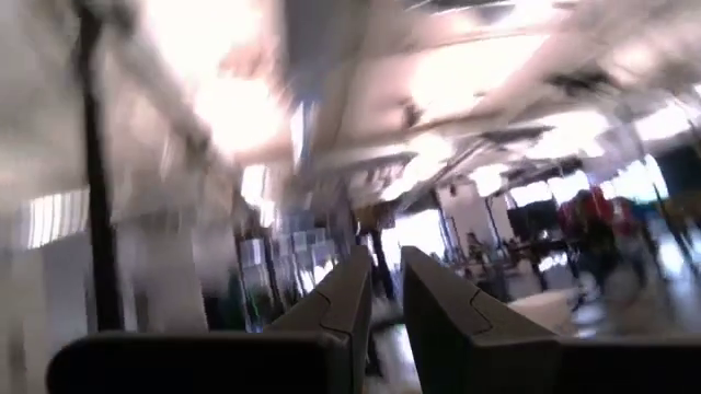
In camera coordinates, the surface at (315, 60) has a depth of 283 cm.
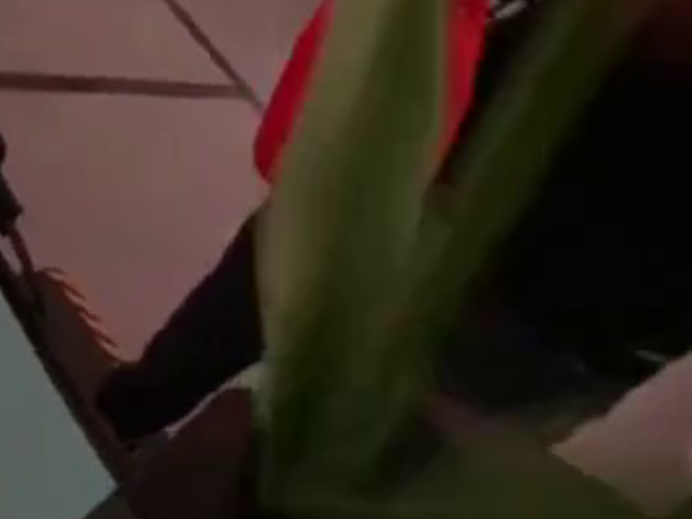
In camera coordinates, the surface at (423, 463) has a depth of 9 cm.
